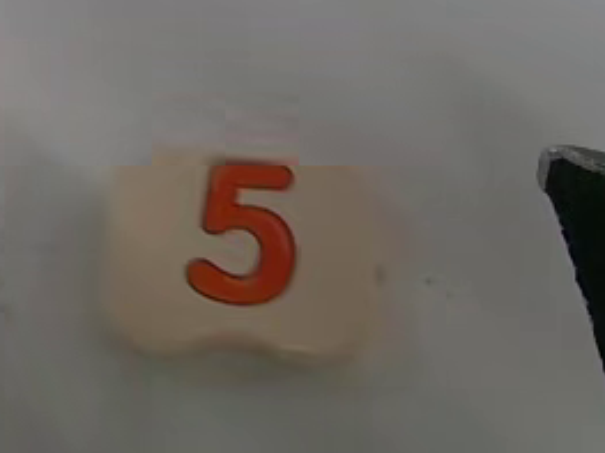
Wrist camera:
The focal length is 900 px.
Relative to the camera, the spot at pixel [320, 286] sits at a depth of 11.8 cm.
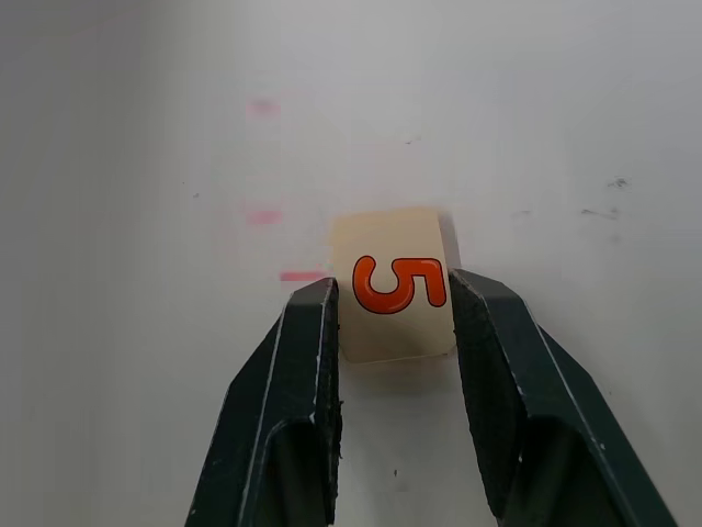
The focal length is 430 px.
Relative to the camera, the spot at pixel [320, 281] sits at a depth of 10.0 cm.
